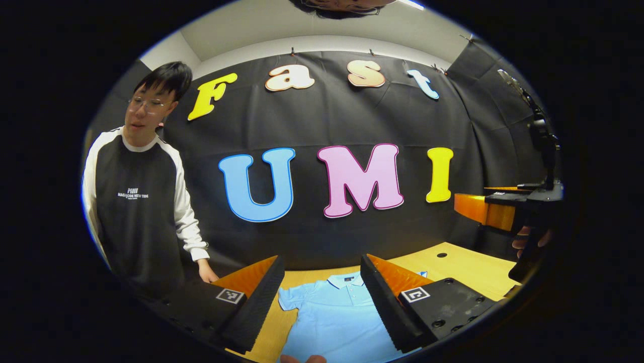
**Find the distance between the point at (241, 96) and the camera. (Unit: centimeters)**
I'd estimate 59.0 cm.

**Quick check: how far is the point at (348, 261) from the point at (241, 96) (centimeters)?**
Around 103.2 cm, point to point.

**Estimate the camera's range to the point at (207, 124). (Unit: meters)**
Around 0.562 m.

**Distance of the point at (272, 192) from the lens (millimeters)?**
The camera is 614 mm from the point at (272, 192).

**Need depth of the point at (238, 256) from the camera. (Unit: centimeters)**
Close to 64.7 cm.

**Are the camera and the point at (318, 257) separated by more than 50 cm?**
Yes.

